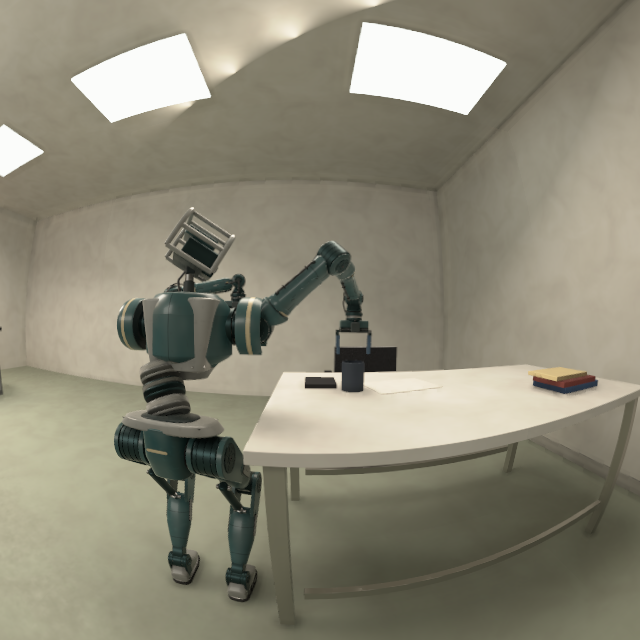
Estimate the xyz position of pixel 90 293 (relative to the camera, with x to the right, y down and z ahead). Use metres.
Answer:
(-3.964, -0.458, 3.649)

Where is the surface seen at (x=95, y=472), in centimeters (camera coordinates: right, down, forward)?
(-151.9, 103.2, 124.5)

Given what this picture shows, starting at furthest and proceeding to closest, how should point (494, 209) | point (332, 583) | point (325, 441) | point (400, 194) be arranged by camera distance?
1. point (400, 194)
2. point (494, 209)
3. point (332, 583)
4. point (325, 441)

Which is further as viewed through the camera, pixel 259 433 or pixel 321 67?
pixel 321 67

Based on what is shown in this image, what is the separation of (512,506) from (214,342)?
1.753 m

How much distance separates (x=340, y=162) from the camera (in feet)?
10.823

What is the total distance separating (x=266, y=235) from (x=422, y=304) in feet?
8.054

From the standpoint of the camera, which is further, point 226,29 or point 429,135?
point 429,135

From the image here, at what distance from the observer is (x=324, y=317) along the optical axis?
12.476 feet

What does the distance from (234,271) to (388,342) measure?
239.2cm

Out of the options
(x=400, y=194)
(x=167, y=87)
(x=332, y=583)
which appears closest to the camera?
(x=332, y=583)

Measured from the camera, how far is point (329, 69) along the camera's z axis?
1.682m

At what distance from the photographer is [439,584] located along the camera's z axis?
2.214ft

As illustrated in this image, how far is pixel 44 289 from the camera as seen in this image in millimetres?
3590

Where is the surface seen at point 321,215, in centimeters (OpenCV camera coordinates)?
(2.2, -150.4, 381.7)

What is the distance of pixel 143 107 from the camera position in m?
1.778

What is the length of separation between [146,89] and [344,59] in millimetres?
1777

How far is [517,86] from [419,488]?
132.53 inches

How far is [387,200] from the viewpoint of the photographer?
3.859 m

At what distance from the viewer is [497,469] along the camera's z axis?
151.5 centimetres

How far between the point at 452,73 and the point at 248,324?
2554mm

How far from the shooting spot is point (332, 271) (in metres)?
0.801

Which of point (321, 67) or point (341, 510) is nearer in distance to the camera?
point (341, 510)
